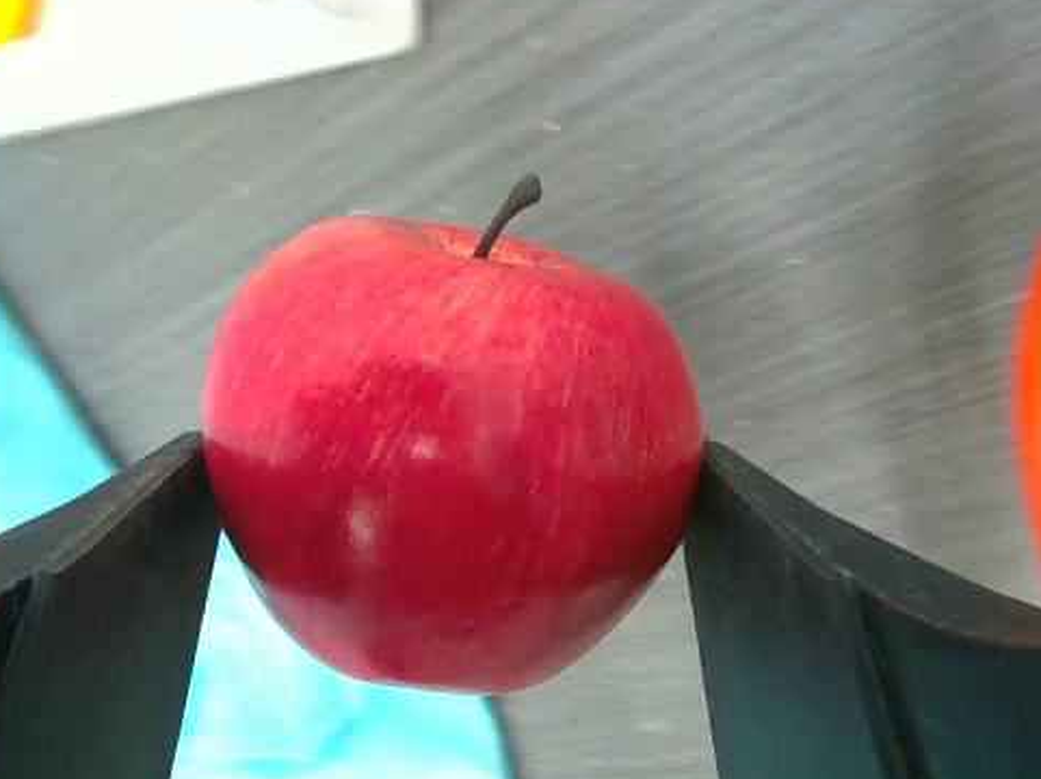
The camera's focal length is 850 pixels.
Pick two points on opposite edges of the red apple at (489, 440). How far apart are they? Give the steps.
True size ~ 7.0 cm
Edge pixels: (217, 500), (693, 396)
Size in the image = sqrt((693 - 217)**2 + (500 - 396)**2) = 487 px
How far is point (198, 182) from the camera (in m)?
0.338
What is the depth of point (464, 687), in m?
0.122
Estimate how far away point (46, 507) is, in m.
0.340
